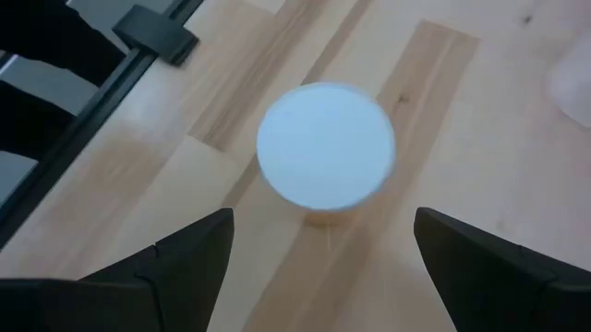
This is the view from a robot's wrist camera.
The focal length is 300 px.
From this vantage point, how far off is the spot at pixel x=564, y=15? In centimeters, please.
Close to 17.8 centimetres.
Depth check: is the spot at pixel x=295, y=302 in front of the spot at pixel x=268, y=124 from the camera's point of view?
No
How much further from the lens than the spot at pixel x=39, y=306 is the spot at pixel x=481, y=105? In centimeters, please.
About 13.0 centimetres further away.
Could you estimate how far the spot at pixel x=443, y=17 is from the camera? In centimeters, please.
That's 18.6 centimetres.
